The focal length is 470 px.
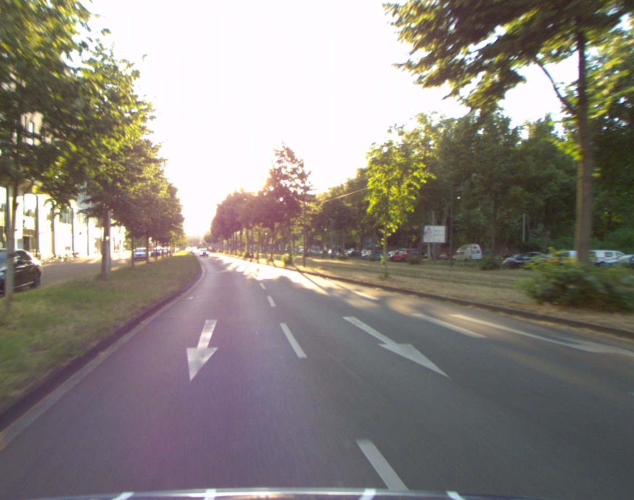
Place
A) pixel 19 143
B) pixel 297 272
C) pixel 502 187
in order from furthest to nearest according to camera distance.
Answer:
pixel 502 187 > pixel 297 272 > pixel 19 143

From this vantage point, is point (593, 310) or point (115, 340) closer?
point (115, 340)

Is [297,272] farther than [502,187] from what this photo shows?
No

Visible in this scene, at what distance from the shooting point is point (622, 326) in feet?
32.2

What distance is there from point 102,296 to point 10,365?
845 cm

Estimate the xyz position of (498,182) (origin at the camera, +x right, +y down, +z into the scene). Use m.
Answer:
(10.08, -3.96, 31.15)

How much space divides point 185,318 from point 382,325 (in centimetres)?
452

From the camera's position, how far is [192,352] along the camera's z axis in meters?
7.38

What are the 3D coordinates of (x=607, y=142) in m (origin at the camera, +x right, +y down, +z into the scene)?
(12.18, -4.73, 24.30)

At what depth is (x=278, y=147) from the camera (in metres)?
39.3

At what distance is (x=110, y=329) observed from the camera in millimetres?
7912

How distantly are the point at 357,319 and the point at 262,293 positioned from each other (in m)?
6.73

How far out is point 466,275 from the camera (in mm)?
28771

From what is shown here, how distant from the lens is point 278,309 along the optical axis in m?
13.0

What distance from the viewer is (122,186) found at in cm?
1880

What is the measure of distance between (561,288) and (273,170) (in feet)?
102

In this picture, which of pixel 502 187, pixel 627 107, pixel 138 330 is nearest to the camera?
pixel 138 330

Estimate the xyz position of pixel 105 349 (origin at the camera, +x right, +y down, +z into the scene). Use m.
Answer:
(-3.41, 1.60, 6.94)

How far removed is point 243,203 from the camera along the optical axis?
5833cm

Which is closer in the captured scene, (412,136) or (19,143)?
(19,143)

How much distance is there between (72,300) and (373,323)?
746cm

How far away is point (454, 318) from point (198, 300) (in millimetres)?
7563

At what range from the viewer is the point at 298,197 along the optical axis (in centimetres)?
3879
